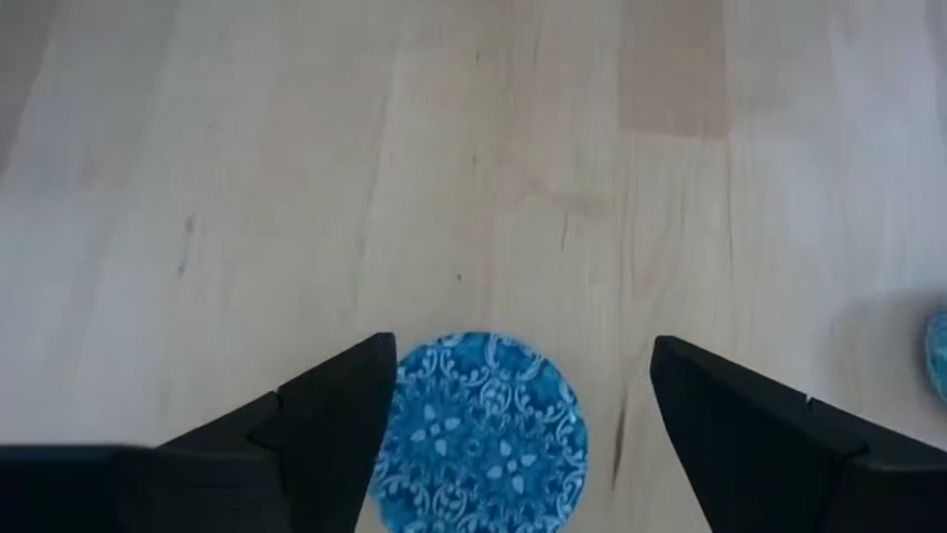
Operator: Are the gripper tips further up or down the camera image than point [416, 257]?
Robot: Down
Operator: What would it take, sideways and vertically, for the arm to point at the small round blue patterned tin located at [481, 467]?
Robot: Left: 0.9 cm; down: 3.9 cm
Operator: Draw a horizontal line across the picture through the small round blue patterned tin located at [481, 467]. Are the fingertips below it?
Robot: No
